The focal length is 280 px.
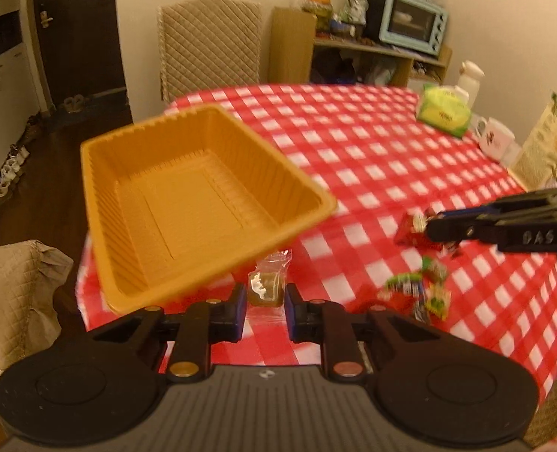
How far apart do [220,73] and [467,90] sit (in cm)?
95.4

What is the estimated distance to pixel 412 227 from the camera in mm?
321

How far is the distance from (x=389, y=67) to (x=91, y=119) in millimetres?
2358

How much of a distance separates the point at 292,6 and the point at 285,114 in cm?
96.4

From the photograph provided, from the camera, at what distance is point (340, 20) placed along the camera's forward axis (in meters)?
0.981

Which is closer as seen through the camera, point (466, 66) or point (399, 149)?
point (399, 149)

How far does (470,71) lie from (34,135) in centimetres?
296.5

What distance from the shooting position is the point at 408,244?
0.331m

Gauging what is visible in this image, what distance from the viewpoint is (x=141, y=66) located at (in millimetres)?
1065

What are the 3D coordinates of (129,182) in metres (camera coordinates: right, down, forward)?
(-0.212, -0.062, 0.357)

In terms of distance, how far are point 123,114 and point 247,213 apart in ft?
7.527

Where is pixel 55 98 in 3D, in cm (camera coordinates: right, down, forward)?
(-238.2, -137.2, 206.0)

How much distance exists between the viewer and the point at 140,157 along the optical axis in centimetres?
36.3

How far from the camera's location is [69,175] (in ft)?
4.750

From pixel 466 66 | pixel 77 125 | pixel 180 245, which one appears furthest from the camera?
pixel 77 125

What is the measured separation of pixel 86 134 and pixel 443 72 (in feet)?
8.430

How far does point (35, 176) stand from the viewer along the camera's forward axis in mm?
1421

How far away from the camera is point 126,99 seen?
7.217 ft

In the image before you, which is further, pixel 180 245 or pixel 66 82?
pixel 66 82

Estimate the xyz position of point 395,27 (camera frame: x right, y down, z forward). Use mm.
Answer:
(594, -980, 1042)

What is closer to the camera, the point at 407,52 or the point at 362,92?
the point at 362,92

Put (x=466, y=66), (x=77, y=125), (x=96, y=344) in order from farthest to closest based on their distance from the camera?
1. (x=77, y=125)
2. (x=466, y=66)
3. (x=96, y=344)

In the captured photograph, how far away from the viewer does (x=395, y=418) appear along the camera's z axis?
0.043 meters
